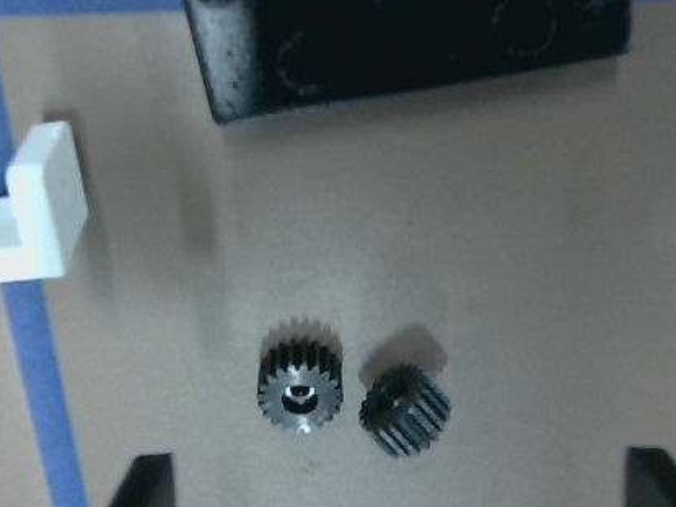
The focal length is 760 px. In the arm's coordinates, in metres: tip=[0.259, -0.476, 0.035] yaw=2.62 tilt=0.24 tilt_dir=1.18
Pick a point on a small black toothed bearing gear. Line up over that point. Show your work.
Small black toothed bearing gear: pixel (406, 408)
Spot straight below the gripper: (380, 368)
Offset right in the image ~ 0.006 m
Offset up in the image ~ -0.007 m
Image right, in the arm's axes = (cos(yaw), sin(yaw)) = (cos(2.62), sin(2.62)) = (-0.867, 0.498)
Image up, in the arm's axes = (-sin(yaw), cos(yaw)) = (-0.498, -0.867)
Move = offset right * image right + offset up * image up = 0.006 * (-0.867, 0.498) + (-0.007) * (-0.498, -0.867) = (-0.002, 0.009) m
Target = tip + move = (0.259, -0.476) + (-0.002, 0.009) = (0.257, -0.467) m
Distance to move = sqrt((-0.002)**2 + 0.009**2) = 0.009 m
Lined up before the move (within 0.02 m)? 0.009 < 0.02, so yes
